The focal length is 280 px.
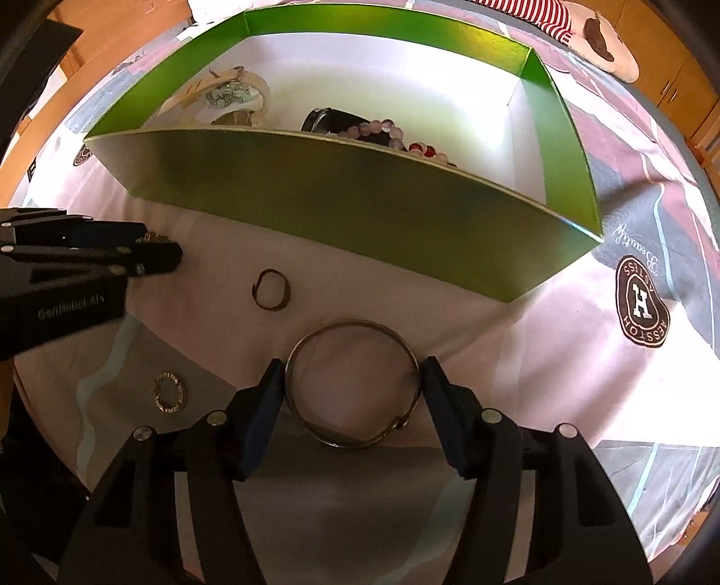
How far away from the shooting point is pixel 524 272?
0.322 feet

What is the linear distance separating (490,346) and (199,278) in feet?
0.510

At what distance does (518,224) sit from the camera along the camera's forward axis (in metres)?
0.075

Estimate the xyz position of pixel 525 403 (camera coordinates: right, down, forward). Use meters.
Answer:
(0.087, 0.056, 0.114)

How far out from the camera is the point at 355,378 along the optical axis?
0.120 metres

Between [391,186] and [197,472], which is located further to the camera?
[391,186]

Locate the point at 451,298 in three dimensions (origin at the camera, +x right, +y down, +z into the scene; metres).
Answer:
(0.047, 0.002, 0.130)

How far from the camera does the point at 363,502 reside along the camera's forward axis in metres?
0.101

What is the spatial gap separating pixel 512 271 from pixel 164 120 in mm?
257

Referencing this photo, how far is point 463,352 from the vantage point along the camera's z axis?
0.123 meters

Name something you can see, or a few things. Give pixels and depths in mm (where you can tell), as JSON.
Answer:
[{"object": "metal bangle", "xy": [353, 333]}, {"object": "patterned cloth", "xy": [585, 315], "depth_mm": 127}, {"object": "small gold chain ring", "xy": [169, 394]}, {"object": "striped slipper", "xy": [598, 40]}, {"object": "small dark ring", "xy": [269, 295]}]

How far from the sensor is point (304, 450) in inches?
4.30

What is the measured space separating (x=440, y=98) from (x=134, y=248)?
24.1 cm

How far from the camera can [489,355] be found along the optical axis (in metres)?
0.122

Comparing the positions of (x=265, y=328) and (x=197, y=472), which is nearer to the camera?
(x=197, y=472)

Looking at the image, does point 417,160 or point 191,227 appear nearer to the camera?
point 417,160

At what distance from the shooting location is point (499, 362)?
12.1cm

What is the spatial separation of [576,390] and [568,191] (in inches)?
4.28
